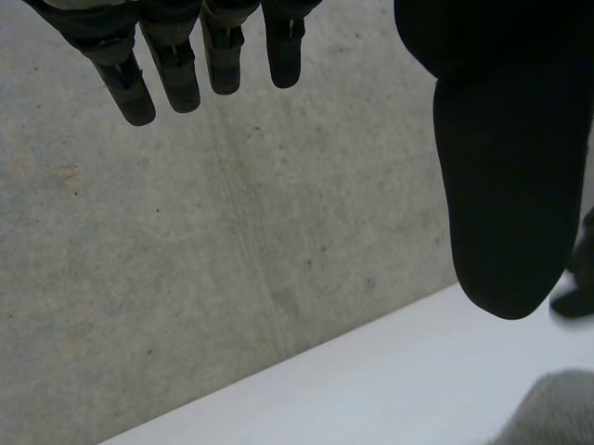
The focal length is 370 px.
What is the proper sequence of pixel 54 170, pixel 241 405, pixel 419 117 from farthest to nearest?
pixel 419 117 → pixel 54 170 → pixel 241 405

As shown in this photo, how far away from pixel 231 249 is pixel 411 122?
16.59 inches

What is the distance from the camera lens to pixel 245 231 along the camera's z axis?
0.60 meters

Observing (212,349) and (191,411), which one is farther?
(212,349)

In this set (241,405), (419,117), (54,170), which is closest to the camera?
(241,405)

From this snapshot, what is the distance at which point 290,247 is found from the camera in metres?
0.62

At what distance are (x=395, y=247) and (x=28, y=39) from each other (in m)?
0.67

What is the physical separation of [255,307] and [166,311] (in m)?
0.14

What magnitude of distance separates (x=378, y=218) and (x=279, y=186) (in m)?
0.19

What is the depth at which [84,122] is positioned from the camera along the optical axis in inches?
21.22

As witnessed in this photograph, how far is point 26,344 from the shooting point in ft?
1.66

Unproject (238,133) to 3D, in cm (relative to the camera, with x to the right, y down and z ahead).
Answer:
(-9.8, -15.4, 60.7)

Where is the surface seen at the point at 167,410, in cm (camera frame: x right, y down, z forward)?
(-19.8, 28.2, 55.0)

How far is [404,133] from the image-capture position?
0.70 m

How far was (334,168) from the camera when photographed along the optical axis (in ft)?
2.15

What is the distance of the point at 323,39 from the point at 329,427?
0.62 m

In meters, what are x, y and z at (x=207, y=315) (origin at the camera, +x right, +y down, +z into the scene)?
(-0.144, 0.143, 0.578)

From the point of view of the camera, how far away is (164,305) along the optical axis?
56.1cm

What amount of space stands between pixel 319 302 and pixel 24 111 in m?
0.54

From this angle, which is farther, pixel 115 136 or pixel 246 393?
pixel 115 136

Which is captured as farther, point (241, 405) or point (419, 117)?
point (419, 117)

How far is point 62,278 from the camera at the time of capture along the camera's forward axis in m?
0.52

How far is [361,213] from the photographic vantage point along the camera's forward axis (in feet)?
2.18
